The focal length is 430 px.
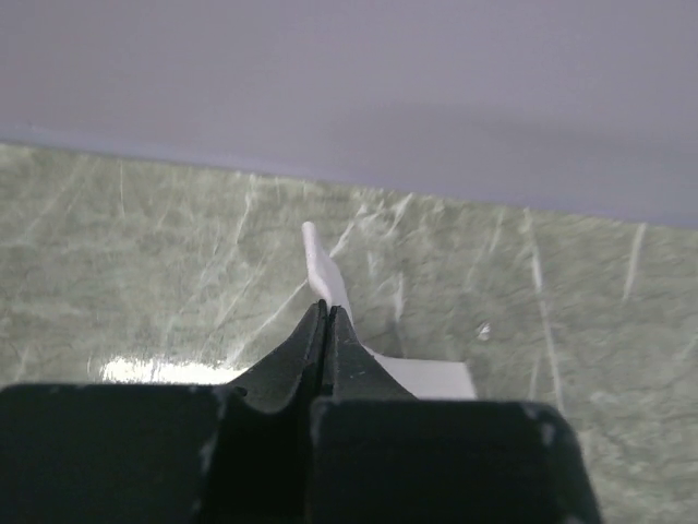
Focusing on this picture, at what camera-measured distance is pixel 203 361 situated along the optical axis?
25.1 centimetres

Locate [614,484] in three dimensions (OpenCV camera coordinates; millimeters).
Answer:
(168, 138, 265)

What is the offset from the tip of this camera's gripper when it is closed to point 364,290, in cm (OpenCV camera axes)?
(1.7, -0.1, 12.5)

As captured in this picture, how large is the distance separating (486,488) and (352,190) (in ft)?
0.88

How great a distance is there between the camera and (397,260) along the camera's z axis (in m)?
0.28

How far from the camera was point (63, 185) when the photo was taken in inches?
10.42

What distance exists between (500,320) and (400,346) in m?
0.07

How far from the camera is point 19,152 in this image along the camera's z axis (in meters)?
0.27

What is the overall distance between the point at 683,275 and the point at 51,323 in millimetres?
422

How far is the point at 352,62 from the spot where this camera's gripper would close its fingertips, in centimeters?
13.4

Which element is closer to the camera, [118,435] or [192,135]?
[118,435]

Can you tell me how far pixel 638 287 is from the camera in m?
0.30

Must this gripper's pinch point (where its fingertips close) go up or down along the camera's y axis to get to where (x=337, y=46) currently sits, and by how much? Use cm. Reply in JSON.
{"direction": "up", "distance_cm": 12.3}

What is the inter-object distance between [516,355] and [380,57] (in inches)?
7.81

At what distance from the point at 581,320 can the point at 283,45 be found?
0.25 meters

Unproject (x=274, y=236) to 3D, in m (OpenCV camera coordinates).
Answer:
(-0.047, -0.018, 0.275)

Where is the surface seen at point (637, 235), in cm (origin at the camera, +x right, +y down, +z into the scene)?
(21.3, -2.2, 31.1)

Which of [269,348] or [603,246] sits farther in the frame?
[603,246]

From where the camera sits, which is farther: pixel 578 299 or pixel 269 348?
pixel 578 299

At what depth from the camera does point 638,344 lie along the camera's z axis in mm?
290

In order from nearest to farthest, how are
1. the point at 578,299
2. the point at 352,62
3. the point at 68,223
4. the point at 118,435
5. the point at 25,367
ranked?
1. the point at 118,435
2. the point at 352,62
3. the point at 25,367
4. the point at 68,223
5. the point at 578,299

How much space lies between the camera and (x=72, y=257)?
255 mm

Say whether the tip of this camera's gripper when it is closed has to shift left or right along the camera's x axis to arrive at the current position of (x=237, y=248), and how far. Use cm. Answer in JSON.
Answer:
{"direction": "left", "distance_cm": 6.4}

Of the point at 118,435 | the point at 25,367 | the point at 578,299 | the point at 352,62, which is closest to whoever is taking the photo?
the point at 118,435

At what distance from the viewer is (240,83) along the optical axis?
0.23 meters

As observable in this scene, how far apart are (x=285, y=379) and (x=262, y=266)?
0.19 meters

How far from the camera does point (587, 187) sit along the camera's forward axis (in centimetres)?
27.7
